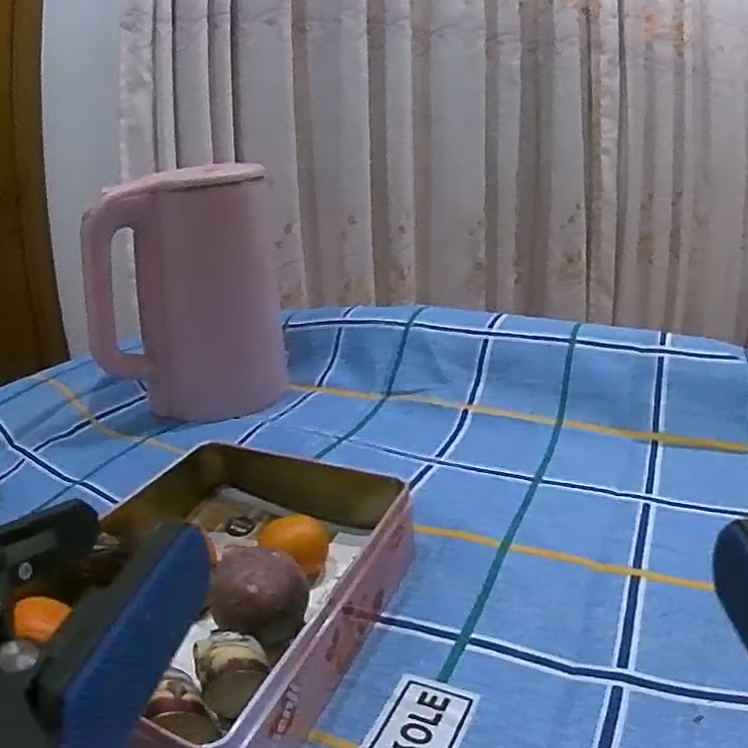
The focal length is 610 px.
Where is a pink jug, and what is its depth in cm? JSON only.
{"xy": [213, 359], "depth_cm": 50.1}
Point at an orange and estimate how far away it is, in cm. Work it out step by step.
Position in the image: (302, 539)
Endpoints: (271, 520), (326, 559)
Size in pixels = sqrt((326 - 271)^2 + (559 - 520)^2) = 67 px
True size ≈ 3.7 cm
Depth = focal length * true size / size in pixels = 610 * 3.7 / 67 = 33.7 cm
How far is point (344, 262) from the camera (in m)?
1.24
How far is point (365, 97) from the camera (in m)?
1.14
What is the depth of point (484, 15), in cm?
127.2
